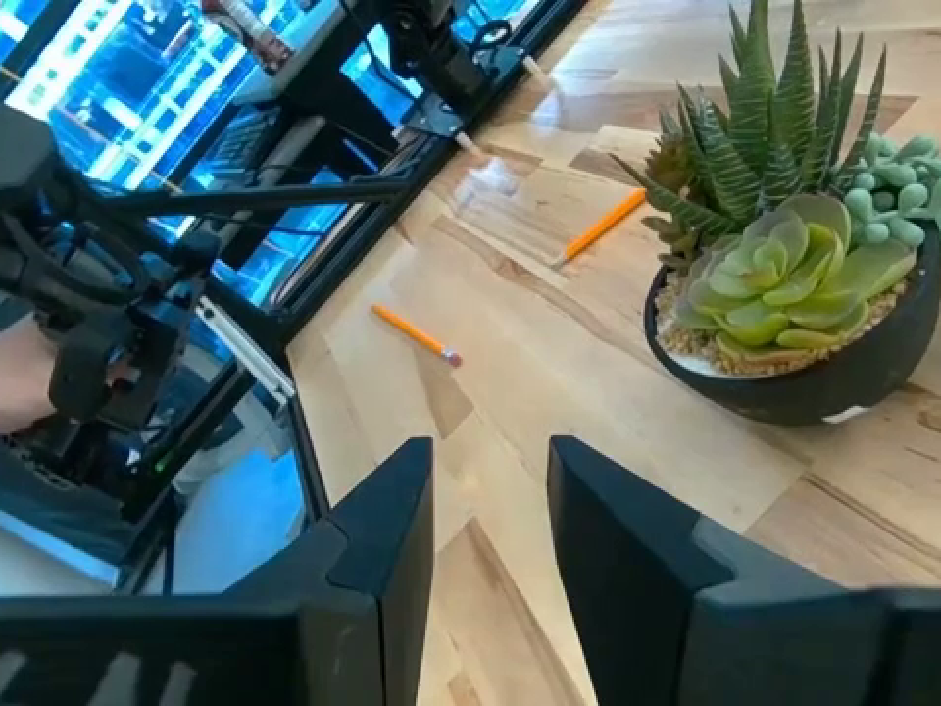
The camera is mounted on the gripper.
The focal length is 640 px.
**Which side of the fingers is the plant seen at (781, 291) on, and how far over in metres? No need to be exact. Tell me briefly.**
About 0.10 meters right.

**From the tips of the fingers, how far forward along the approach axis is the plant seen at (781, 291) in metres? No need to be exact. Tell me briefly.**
Looks like 0.10 meters.

